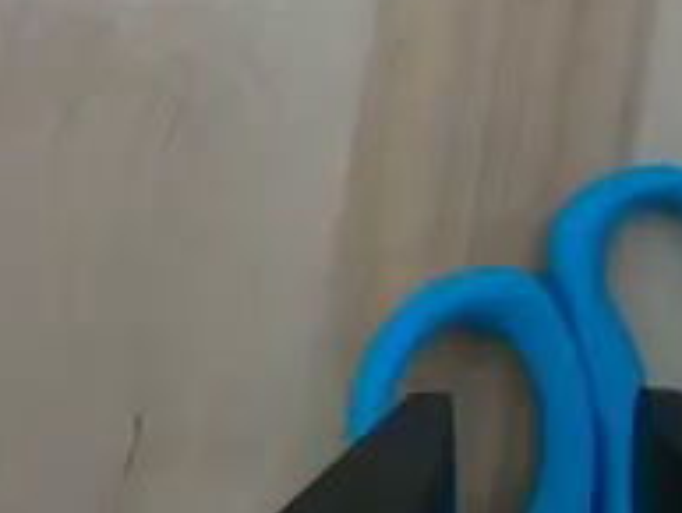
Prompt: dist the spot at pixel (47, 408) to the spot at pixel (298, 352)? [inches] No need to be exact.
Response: 1 inch

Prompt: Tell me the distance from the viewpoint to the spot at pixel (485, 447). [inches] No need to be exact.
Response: 5 inches

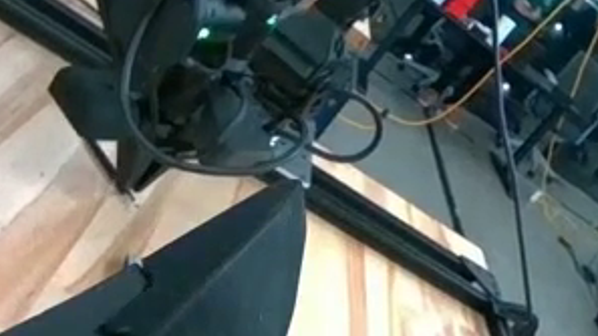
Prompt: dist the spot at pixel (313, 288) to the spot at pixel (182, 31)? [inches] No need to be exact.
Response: 12 inches

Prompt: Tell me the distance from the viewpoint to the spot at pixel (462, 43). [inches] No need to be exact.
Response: 163 inches

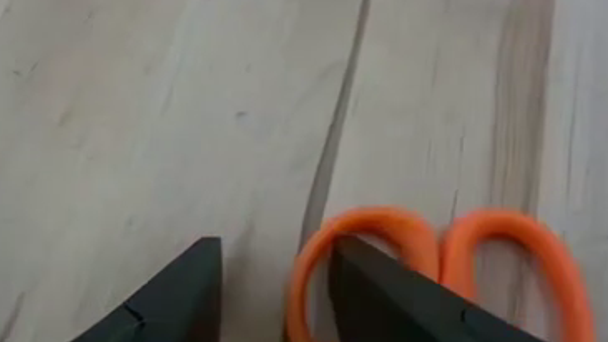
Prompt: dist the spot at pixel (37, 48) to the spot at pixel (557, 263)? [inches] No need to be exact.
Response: 4 inches

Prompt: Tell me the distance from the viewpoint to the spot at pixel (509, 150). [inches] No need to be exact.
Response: 5 inches

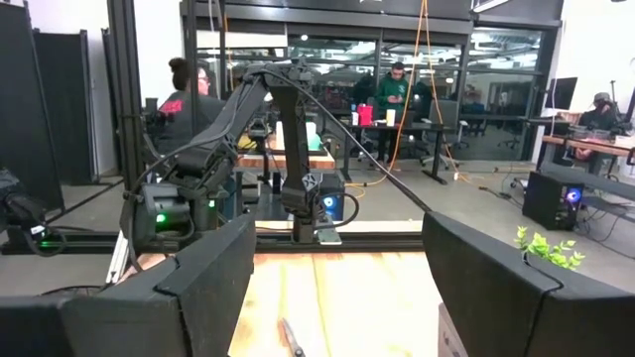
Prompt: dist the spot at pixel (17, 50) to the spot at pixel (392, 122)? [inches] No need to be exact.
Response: 137 inches

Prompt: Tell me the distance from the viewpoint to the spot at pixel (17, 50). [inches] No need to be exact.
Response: 97 inches

